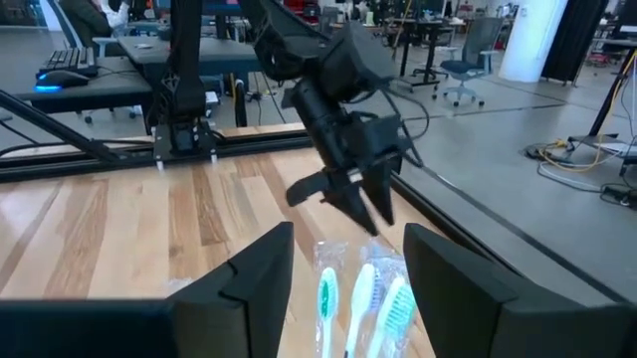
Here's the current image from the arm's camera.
Your fingertips get to the plastic-wrapped toothbrush at 368,286 if you move the hand 1 inch right, 3 inches down and 3 inches forward.
